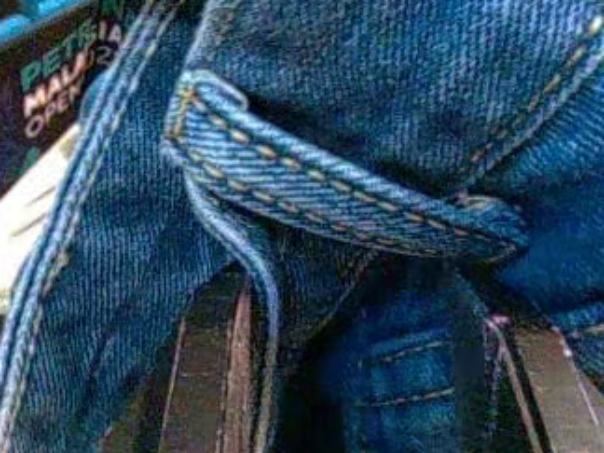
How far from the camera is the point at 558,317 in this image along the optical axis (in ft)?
0.35

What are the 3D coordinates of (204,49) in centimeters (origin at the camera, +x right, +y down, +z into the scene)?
(-1.2, -2.1, 8.8)

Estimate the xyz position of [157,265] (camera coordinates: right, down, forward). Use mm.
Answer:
(-23, 6, 121)

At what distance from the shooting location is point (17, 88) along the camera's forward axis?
43.2cm

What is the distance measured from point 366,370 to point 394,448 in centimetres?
1.3

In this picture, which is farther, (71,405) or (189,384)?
(71,405)

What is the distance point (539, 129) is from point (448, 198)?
14 millimetres

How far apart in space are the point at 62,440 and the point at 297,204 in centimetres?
6.4

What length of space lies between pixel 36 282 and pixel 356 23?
0.06 metres

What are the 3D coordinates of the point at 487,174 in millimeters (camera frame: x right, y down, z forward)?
(24, -7, 97)

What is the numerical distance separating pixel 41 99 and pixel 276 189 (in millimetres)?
407

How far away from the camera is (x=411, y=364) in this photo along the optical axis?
11.6cm

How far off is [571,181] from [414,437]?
46mm

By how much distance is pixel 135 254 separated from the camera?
119mm

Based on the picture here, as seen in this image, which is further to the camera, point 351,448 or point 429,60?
point 351,448

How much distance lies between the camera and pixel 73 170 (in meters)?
0.11

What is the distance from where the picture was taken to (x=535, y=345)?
8.4 centimetres

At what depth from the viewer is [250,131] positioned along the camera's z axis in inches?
3.49

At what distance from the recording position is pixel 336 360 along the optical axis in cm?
12.5

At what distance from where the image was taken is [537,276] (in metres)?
0.10
